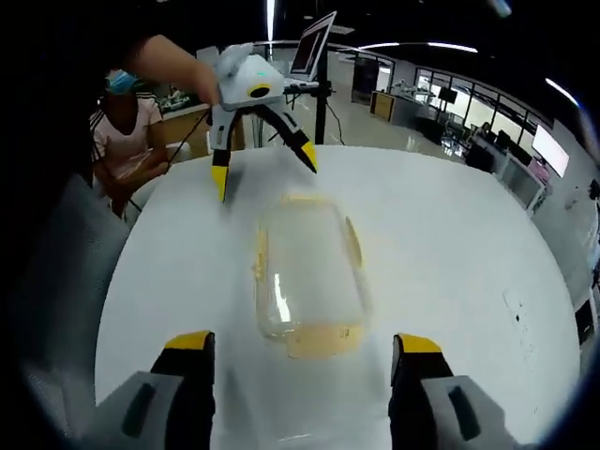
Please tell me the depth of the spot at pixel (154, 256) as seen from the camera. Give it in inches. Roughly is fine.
8 in or so.

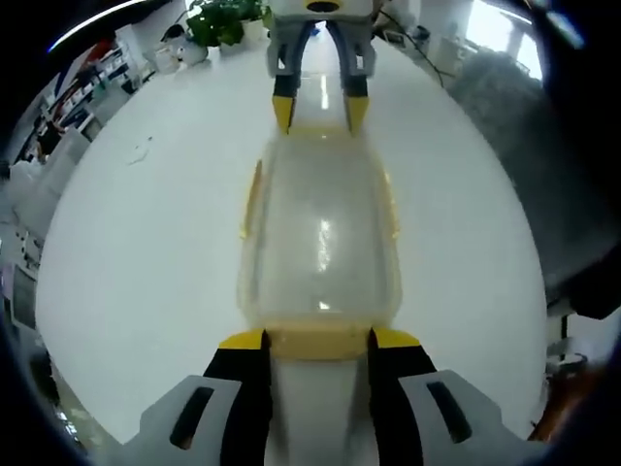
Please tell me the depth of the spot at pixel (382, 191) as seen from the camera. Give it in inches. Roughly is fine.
7 in or so.

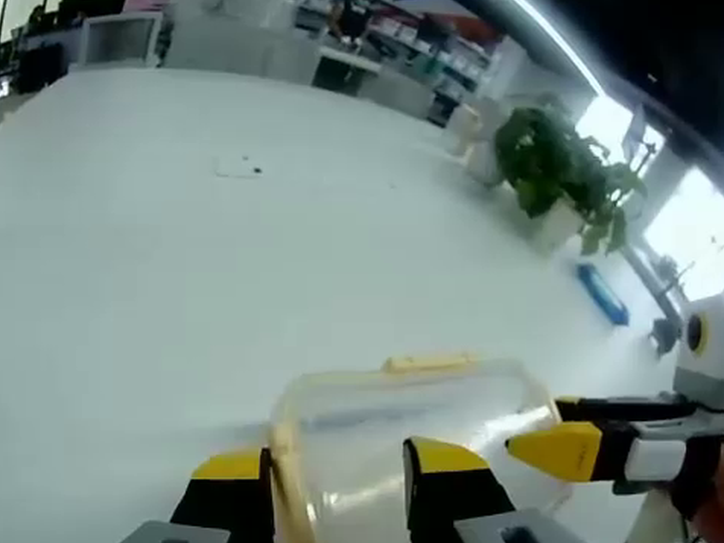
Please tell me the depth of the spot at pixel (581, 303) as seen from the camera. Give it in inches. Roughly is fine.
21 in or so.

